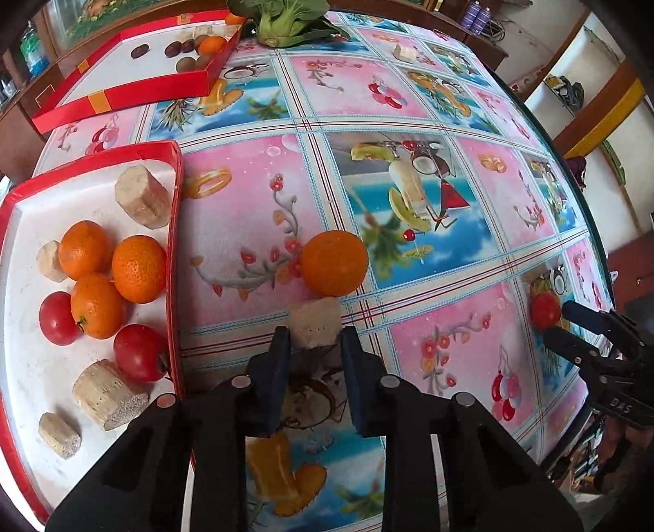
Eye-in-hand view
Can you tell me which is farther away, the spot at pixel (x=223, y=385) or the spot at pixel (x=201, y=309)? -> spot at pixel (x=201, y=309)
In the actual world, the spot at pixel (x=153, y=224) is how far from the beige cut cane chunk at (x=316, y=323) in mm? Just the number. -> 112
Which of these two is further from the camera: the beige cut cane chunk at (x=316, y=323), the spot at pixel (x=233, y=209)? -> spot at pixel (x=233, y=209)
how far away is the spot at pixel (x=410, y=466) from the camera in this shot
Use mm. Just the number. -> 44
How far apart, point to point, are the spot at pixel (x=500, y=323) and the spot at pixel (x=201, y=309) in mm? Just the number. -> 210
Tell me which of the spot at pixel (x=153, y=224) and the spot at pixel (x=491, y=86) is more distant from the lens. -> spot at pixel (x=491, y=86)
Tell me the distance from the camera to the spot at pixel (x=500, y=323). Use mm. Just the number. -> 152
What's the straight distance from the spot at pixel (x=223, y=385) over to the spot at pixel (x=410, y=466) in mm? Just the number. -> 63
